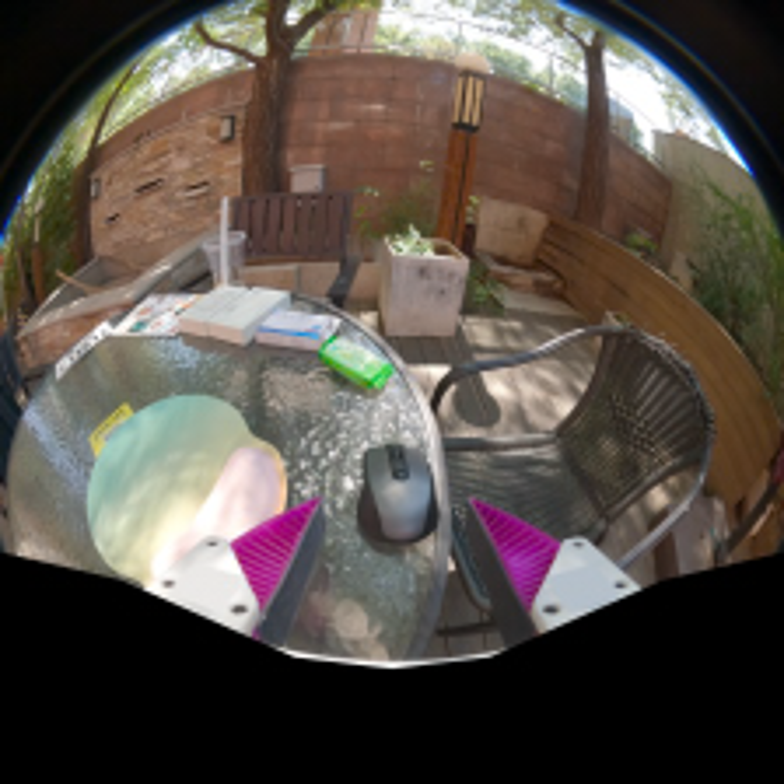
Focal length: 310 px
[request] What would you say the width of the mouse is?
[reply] 5.4 centimetres
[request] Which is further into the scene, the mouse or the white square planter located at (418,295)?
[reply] The white square planter
